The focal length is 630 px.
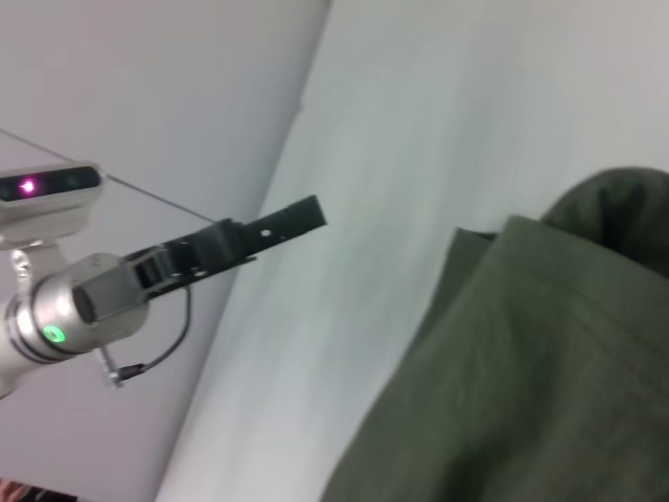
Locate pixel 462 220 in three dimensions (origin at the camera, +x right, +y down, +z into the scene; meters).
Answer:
(0.080, -0.022, 0.413)

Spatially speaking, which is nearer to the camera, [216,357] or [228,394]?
[228,394]

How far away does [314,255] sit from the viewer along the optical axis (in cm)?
62.9

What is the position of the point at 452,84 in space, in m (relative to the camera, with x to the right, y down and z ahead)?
(0.088, -0.134, 0.500)

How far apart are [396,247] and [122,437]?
1.771ft

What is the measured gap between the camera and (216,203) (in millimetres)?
924

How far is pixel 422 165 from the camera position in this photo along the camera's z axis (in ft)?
1.616

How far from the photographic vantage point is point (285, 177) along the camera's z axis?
0.830 meters

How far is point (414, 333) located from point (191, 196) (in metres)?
0.577

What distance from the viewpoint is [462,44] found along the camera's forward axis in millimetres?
509

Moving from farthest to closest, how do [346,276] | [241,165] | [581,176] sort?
[241,165], [346,276], [581,176]

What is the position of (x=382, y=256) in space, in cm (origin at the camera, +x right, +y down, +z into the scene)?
(3.3, 0.2, 49.7)

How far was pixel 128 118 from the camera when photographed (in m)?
0.868

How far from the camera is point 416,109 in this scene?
1.784 ft

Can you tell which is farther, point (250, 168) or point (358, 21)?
point (250, 168)

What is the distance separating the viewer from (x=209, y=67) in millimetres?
916

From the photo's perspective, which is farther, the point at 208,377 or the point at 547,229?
the point at 208,377

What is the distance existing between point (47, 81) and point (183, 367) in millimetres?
415

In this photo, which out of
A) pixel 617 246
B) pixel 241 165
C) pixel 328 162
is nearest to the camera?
pixel 617 246

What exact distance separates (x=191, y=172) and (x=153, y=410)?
33.3cm

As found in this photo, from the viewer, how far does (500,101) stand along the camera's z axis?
427 millimetres

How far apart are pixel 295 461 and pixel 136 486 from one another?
17.07 inches

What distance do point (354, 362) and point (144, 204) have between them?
1.696 ft
